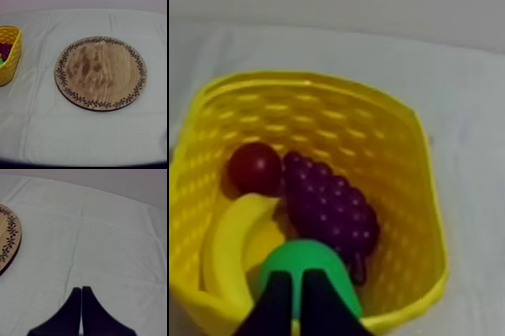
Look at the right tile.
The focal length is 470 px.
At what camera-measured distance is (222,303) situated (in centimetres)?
24.4

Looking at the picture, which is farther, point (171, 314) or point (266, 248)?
point (266, 248)

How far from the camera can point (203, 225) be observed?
0.380 meters

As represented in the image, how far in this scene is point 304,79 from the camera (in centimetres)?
40.7

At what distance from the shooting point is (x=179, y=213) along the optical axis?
33.0 cm

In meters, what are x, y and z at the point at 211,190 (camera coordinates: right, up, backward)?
(-0.110, -0.020, -0.402)

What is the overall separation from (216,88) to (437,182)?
0.815 ft

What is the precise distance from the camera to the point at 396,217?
383mm

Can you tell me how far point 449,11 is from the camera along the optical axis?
0.666 m

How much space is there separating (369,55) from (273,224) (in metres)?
0.321

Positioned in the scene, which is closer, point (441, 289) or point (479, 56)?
point (441, 289)

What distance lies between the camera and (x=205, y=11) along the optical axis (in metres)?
0.644

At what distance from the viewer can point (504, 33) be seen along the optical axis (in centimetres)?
69.2

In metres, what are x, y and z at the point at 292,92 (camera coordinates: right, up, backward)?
(-0.039, 0.067, -0.412)

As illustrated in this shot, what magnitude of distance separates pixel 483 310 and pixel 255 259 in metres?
0.209

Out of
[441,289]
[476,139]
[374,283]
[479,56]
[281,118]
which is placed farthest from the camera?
[479,56]

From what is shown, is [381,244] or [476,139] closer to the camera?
[381,244]

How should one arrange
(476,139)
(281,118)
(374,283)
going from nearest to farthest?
(374,283)
(281,118)
(476,139)

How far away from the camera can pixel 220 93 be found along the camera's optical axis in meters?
0.386

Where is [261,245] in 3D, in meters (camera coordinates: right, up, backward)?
(-0.065, -0.067, -0.397)

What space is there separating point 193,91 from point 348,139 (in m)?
0.214

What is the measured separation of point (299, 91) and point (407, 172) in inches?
4.71

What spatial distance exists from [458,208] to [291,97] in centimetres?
20.4
